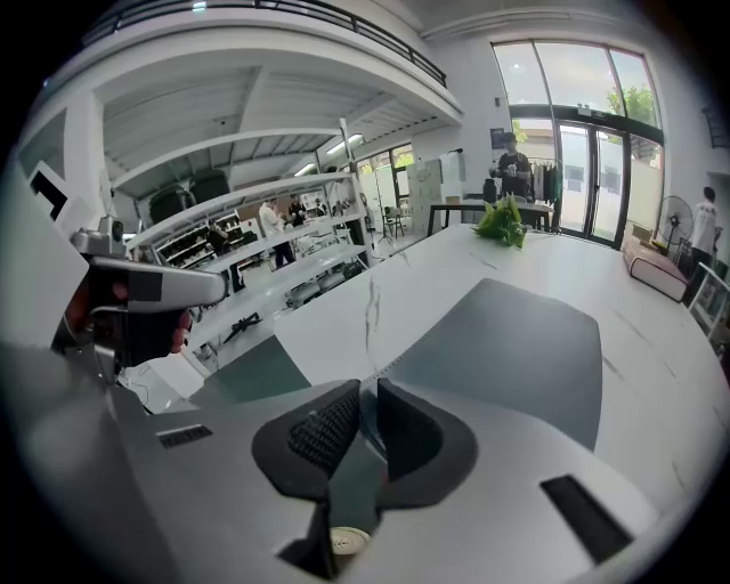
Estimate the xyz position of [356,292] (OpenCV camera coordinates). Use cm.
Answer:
(-2.3, -0.2, 28.1)

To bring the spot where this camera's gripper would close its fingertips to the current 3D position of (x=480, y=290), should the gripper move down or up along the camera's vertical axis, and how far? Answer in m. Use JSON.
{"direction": "up", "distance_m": 0.058}

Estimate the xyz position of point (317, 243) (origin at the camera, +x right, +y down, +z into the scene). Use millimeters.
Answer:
(-746, -712, 2330)

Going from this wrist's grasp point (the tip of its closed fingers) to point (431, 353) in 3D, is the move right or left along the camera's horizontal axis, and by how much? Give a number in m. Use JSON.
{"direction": "right", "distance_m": 0.061}

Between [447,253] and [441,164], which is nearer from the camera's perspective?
[447,253]

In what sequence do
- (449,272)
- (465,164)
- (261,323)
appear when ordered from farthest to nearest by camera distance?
(465,164)
(261,323)
(449,272)

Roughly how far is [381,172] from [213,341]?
5.636 meters

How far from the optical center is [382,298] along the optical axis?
0.252 m

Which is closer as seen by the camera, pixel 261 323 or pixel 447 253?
pixel 447 253

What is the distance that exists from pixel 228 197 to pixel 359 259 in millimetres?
1580

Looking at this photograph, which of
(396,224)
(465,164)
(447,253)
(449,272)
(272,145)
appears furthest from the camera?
(396,224)

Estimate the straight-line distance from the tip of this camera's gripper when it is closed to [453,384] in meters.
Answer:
0.076

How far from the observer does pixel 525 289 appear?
20.2 cm

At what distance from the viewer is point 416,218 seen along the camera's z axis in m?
4.306

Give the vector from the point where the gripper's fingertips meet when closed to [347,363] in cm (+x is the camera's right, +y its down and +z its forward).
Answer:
(-1.6, 1.6, 5.7)

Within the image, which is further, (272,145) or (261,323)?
(261,323)

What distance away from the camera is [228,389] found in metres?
1.107

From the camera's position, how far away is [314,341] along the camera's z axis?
19.7 cm

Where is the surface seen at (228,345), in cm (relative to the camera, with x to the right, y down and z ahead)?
(-165.6, 59.8, 164.3)

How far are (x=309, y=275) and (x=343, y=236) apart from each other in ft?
4.176

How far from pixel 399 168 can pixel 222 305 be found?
518.9 centimetres

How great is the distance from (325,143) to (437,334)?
218.9cm

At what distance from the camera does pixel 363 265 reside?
225.2 centimetres

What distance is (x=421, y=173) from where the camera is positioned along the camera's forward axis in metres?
3.590

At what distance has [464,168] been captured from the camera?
121.99 inches

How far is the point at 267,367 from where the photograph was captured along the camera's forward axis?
128.3cm

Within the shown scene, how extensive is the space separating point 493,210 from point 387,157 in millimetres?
5405
